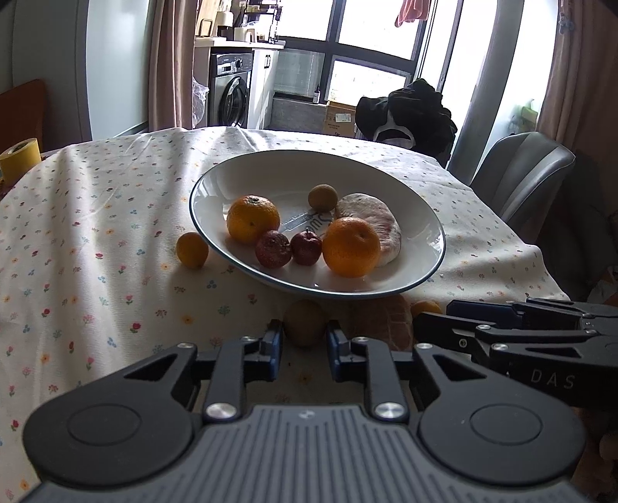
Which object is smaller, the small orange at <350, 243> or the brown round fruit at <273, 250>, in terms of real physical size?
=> The brown round fruit.
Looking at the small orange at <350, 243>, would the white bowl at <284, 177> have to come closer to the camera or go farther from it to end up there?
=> Closer.
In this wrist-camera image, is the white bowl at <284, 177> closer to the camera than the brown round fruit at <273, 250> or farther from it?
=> Farther.
